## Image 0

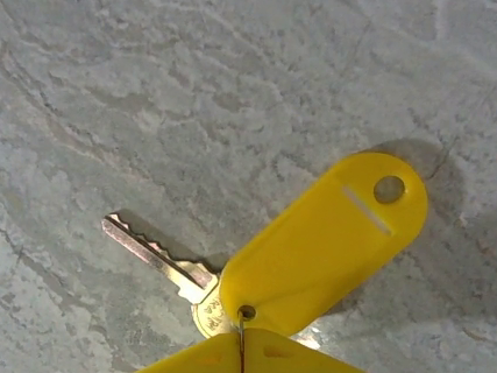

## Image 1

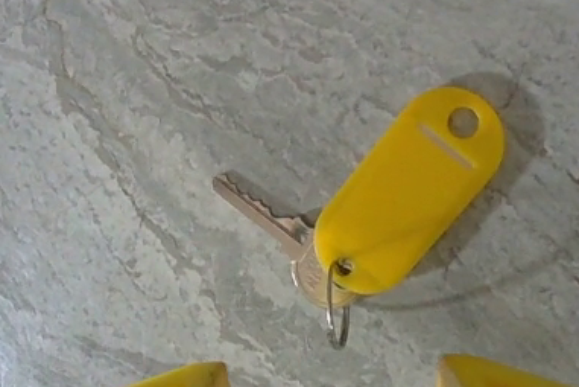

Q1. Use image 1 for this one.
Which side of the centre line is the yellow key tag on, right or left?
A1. right

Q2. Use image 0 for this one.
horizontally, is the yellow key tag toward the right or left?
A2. right

